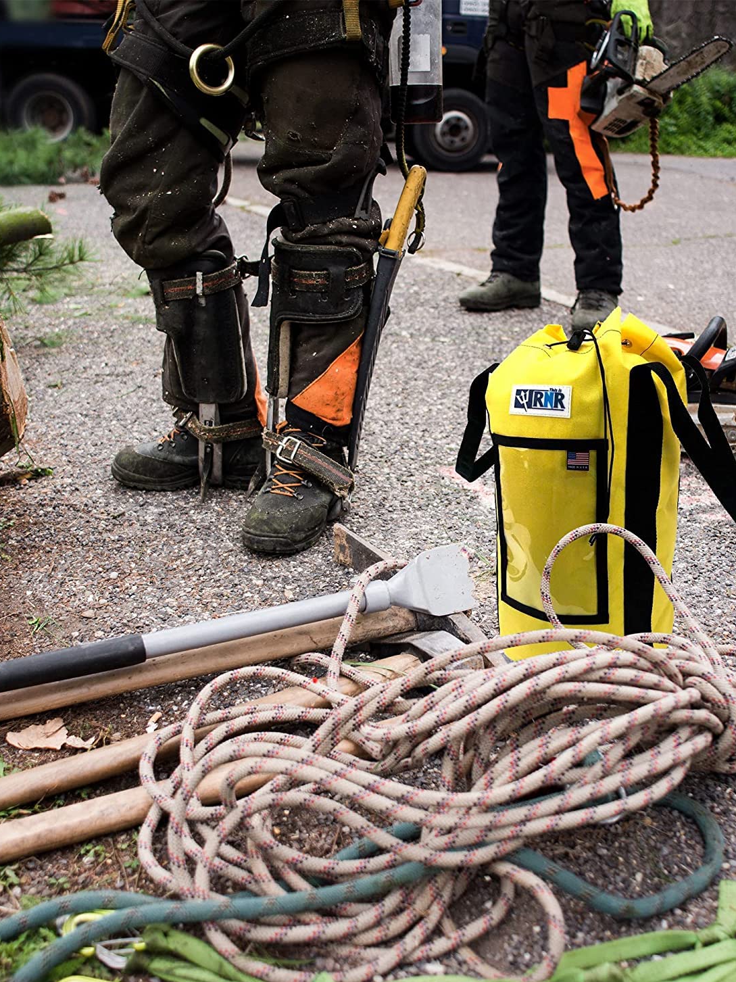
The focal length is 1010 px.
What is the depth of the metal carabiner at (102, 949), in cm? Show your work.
Endpoints: (70, 915), (125, 967)
Real size ≈ 10.3 cm
Apparent size = sqrt((125 - 70)^2 + (967 - 915)^2) = 76 px
Distance from the camera = focal length * real size / apparent size = 1010 * 10.3 / 76 = 136.9 cm
